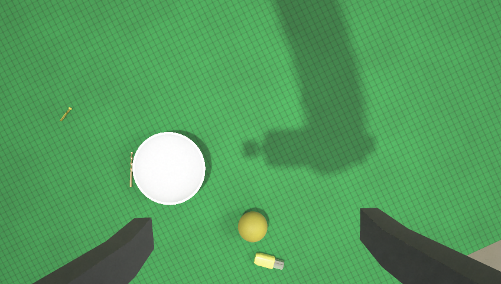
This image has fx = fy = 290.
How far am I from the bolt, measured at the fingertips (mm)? 417 millimetres
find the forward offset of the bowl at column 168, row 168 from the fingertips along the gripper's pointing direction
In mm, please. 297 millimetres
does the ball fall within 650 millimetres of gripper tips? yes
